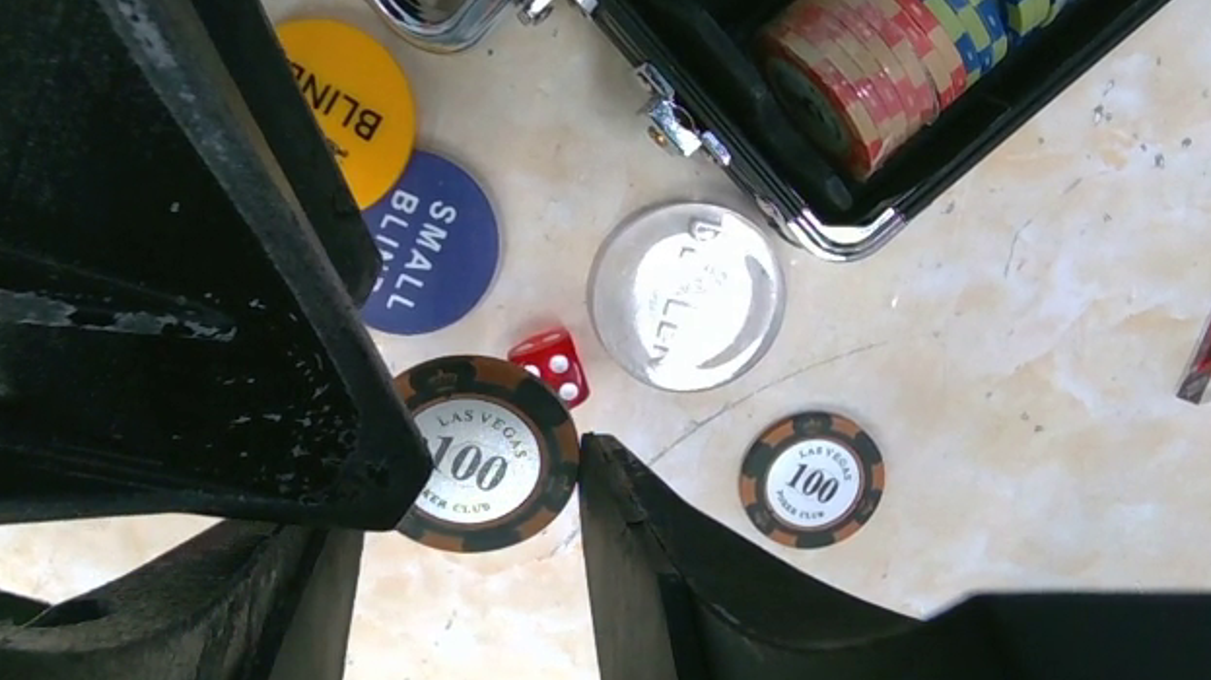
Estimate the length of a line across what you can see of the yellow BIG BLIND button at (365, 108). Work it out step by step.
Actual size ≈ 4.2 cm
Endpoints: (319, 20), (400, 175)
Size in the image = √((400 − 319)² + (175 − 20)²) = 175 px
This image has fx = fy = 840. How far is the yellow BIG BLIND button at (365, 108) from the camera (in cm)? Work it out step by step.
Distance = focal length × actual size ÷ size in the image = 840 × 4.2 ÷ 175 = 20.2 cm
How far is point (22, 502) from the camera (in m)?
0.080
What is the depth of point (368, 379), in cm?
9.1
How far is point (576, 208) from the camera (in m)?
0.218
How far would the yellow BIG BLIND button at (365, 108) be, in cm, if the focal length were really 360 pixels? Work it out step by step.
Distance = focal length × actual size ÷ size in the image = 360 × 4.2 ÷ 175 = 8.6 cm
